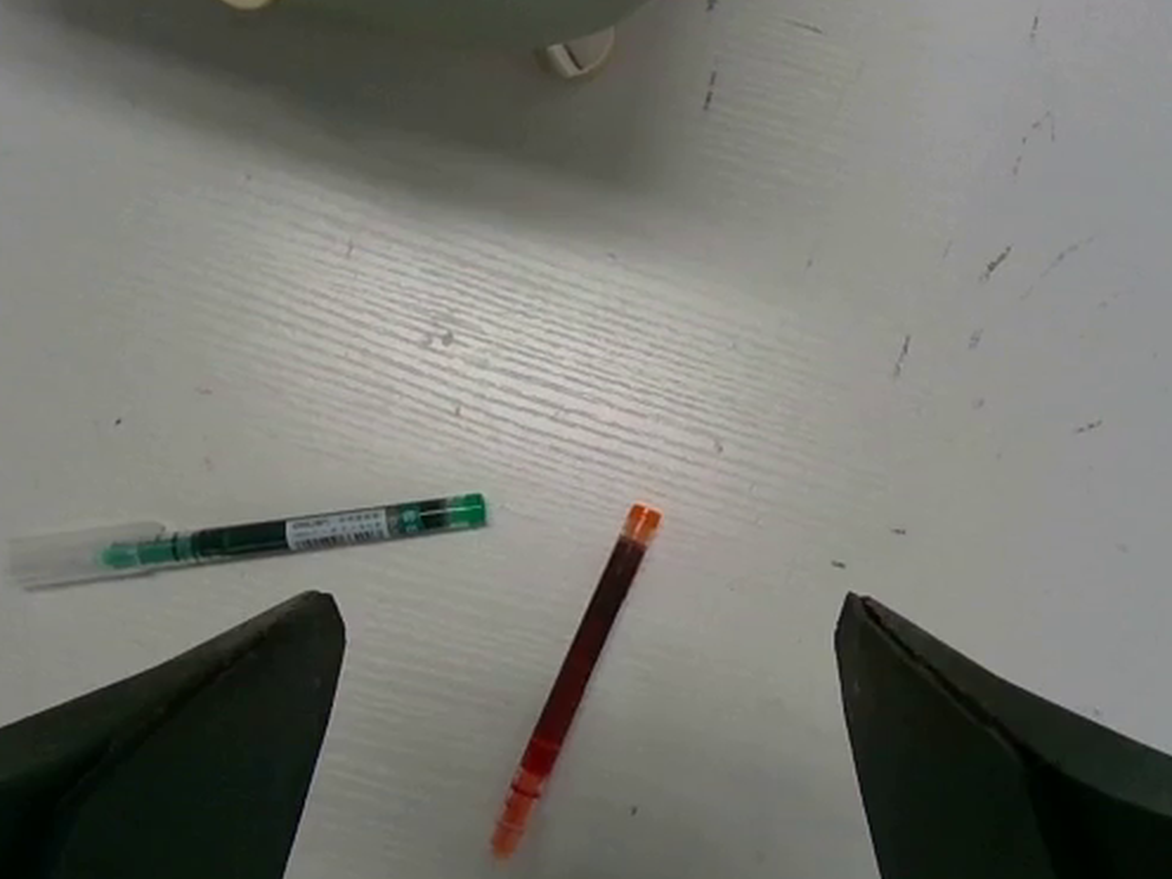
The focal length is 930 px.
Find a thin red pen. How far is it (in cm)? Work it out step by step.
Pixel: (544, 745)
Edges: (496, 858), (647, 509)
Size in the image = √((647 - 496)² + (858 - 509)²) = 380 px
Physical size ≈ 11.5 cm
Depth = focal length · physical size / size in the image = 930 · 11.5 / 380 = 28.1 cm
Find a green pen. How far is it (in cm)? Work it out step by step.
Pixel: (119, 551)
Edges: (11, 565), (485, 506)
Size in the image = √((485 - 11)² + (565 - 506)²) = 478 px
Physical size ≈ 14.4 cm
Depth = focal length · physical size / size in the image = 930 · 14.4 / 478 = 28.0 cm
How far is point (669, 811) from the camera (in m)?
0.282
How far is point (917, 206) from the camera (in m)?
0.293
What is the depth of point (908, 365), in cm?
29.1
